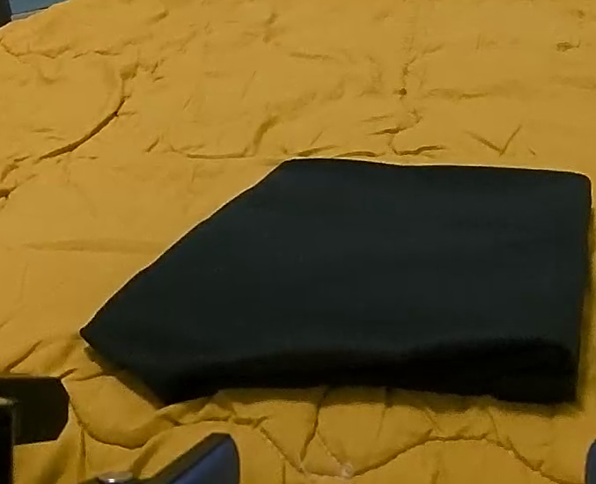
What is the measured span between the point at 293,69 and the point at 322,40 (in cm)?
13.3

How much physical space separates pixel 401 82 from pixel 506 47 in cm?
18.3

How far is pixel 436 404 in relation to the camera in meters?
0.281

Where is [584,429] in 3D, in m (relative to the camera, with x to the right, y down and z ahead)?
(0.121, 0.081, 0.257)

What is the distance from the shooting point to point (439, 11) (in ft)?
3.296

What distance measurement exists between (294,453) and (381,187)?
21.2 centimetres

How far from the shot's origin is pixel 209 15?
110.7cm

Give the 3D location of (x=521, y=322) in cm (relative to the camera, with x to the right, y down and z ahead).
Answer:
(10.0, 3.6, 28.5)

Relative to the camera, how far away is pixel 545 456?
0.250 metres

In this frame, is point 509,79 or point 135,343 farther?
point 509,79

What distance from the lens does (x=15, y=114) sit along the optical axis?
0.804 meters

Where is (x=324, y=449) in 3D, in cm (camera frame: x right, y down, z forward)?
(1.0, 8.8, 27.4)

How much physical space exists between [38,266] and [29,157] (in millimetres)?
309

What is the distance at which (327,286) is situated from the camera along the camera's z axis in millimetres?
347

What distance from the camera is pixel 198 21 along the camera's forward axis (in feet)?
3.555

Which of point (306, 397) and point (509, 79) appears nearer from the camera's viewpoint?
point (306, 397)

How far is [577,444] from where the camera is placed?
0.252 meters

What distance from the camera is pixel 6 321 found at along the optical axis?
36.5 centimetres

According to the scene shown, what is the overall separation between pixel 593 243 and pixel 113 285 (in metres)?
0.300

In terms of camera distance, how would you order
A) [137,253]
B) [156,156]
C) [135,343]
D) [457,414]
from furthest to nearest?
[156,156]
[137,253]
[135,343]
[457,414]

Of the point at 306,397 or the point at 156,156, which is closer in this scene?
the point at 306,397

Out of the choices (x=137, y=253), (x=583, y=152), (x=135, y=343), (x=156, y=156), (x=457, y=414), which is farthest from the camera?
(x=156, y=156)

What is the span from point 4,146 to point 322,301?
547mm
